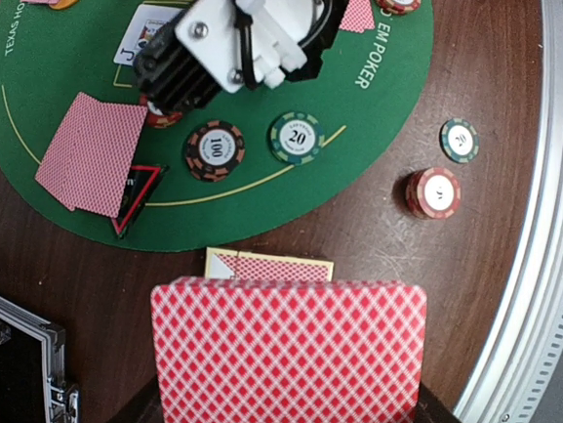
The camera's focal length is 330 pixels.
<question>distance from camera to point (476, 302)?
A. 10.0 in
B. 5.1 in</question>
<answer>A.</answer>
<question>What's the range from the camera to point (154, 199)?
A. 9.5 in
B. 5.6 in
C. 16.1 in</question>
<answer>A.</answer>
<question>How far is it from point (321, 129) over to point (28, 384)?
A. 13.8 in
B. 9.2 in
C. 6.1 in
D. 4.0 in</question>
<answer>A.</answer>
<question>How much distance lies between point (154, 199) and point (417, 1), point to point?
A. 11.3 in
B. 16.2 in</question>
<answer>A.</answer>
